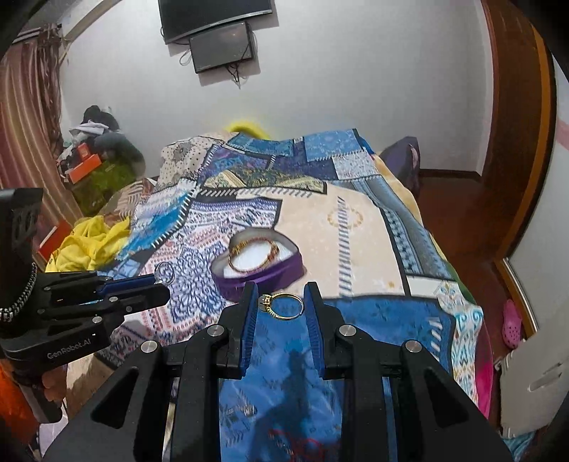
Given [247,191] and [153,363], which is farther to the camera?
[247,191]

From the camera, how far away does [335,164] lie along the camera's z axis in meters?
0.644

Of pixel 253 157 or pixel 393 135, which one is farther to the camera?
pixel 393 135

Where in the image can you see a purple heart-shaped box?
(256, 265)

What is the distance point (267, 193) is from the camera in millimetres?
379

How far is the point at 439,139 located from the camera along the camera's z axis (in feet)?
4.137

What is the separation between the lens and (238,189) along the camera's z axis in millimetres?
401

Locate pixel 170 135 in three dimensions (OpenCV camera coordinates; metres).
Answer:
(-0.824, -0.771, 1.421)

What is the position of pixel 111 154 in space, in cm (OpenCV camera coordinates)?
(-129.1, -63.1, 126.3)

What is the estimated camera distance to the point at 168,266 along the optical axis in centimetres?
28.7

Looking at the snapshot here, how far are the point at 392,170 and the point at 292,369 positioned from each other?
139.4cm

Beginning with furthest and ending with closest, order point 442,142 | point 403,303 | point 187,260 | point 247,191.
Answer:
point 442,142 > point 247,191 > point 187,260 > point 403,303

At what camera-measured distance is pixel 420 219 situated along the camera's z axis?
0.454 meters

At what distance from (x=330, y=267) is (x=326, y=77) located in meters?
1.385

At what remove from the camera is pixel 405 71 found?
98.5 cm

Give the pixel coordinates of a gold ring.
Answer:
(283,306)

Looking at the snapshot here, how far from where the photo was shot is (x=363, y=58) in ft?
3.233

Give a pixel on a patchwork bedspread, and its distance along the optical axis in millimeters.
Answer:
[355, 220], 307 millimeters

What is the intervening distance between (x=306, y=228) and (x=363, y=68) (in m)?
1.391

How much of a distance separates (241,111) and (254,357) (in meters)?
1.501
